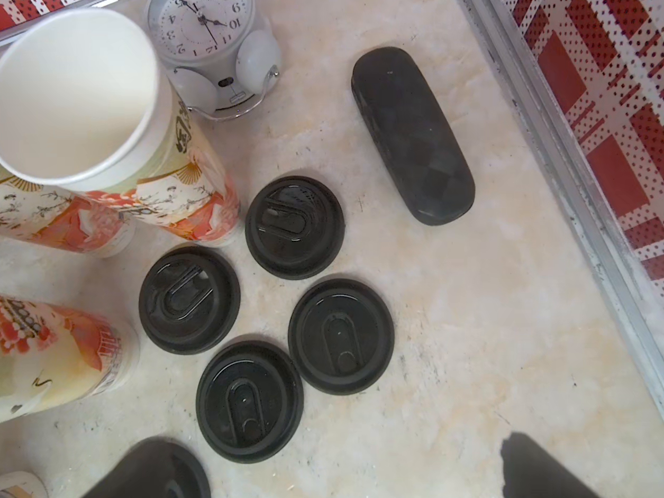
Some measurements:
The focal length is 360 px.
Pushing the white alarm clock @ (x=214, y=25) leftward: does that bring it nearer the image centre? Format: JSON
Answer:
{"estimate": "no"}
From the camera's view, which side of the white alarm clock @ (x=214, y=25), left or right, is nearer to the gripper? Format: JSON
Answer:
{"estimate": "right"}
